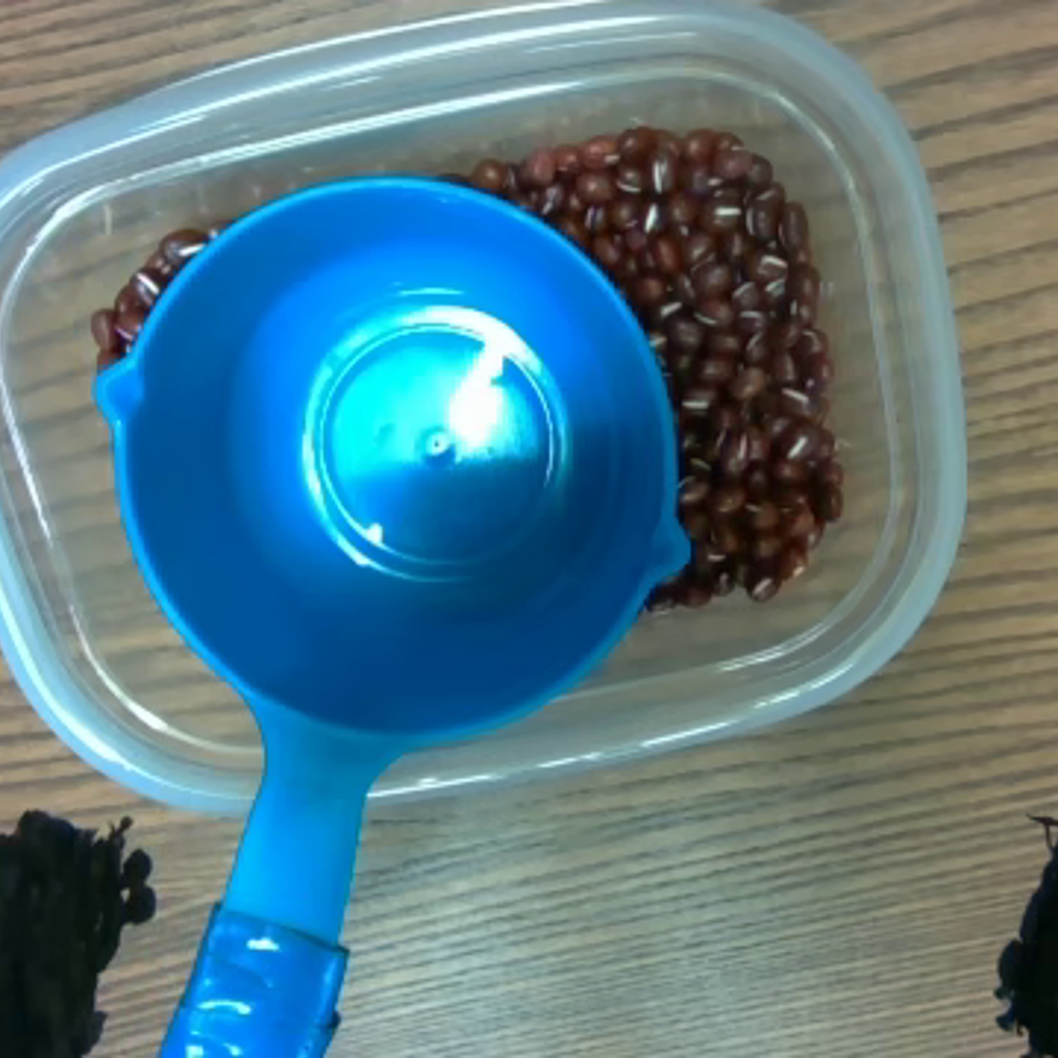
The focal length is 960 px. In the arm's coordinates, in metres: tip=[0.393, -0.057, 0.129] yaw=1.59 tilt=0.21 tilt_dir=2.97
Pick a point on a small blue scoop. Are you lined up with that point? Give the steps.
Small blue scoop: pixel (386, 407)
Where the gripper would land: (569, 666)
Offset right in the image ≈ -0.033 m
Offset up in the image ≈ 0.037 m
Image right, in the arm's axes = (cos(yaw), sin(yaw)) = (cos(1.59), sin(1.59)) = (-0.019, 1.000)
Image up, in the arm's axes = (-sin(yaw), cos(yaw)) = (-1.000, -0.019)
Move = offset right × image right + offset up × image up = -0.033 × (-0.019, 1.000) + 0.037 × (-1.000, -0.019) = (-0.036, -0.034) m
New position = tip + move = (0.393, -0.057) + (-0.036, -0.034) = (0.357, -0.091) m
Length of the move = √((-0.036)² + (-0.034)²) = 0.050 m
Lined up (within 0.02 m)? 0.050 ≥ 0.02, so no
